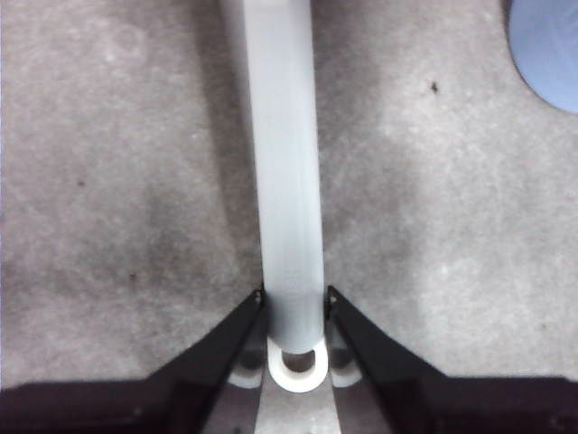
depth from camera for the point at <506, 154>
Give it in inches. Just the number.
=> 5.4
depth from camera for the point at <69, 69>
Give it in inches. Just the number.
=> 5.1
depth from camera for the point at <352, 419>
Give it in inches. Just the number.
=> 3.8
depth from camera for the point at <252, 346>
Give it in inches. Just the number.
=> 4.1
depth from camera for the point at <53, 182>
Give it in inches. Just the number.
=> 5.1
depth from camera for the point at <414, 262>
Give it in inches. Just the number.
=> 5.4
